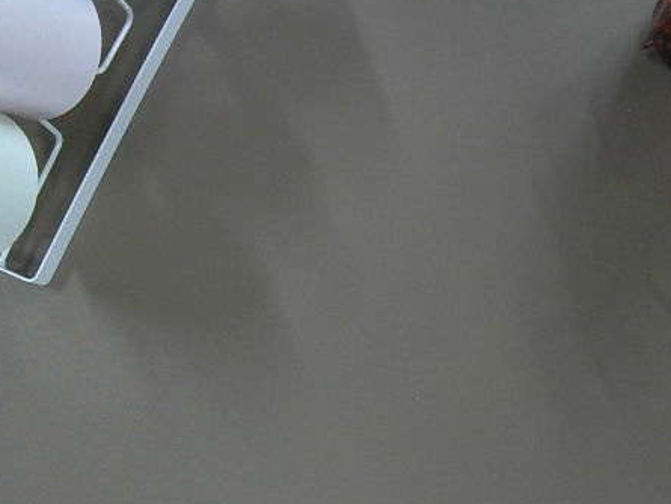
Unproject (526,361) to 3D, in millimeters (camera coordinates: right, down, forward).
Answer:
(106, 60, 379)

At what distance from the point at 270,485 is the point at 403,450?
0.249ft

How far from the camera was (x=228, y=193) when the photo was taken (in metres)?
0.424

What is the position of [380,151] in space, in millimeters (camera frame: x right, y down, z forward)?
(27, -59, 414)

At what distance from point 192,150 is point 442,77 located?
0.156 meters

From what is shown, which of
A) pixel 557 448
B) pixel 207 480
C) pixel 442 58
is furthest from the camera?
pixel 442 58

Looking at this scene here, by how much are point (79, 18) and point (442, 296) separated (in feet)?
0.757

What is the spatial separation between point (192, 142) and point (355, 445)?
20.4 cm

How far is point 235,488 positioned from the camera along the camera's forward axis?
390mm

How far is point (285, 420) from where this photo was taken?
393 millimetres

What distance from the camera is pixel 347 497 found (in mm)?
380

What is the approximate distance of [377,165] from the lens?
413 mm

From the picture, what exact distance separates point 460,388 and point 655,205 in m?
0.151

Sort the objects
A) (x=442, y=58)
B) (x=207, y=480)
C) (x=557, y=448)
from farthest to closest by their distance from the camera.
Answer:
(x=442, y=58)
(x=207, y=480)
(x=557, y=448)

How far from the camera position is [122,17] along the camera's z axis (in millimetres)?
453

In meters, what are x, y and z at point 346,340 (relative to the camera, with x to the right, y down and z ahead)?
(0.006, 0.050, 0.396)

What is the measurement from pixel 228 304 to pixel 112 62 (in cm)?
17.1

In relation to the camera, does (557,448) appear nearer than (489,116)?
Yes

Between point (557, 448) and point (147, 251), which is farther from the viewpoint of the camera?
point (147, 251)

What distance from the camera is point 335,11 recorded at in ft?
1.430

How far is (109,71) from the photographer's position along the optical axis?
450mm

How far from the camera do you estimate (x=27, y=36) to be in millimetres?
325

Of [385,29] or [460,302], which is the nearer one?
[460,302]
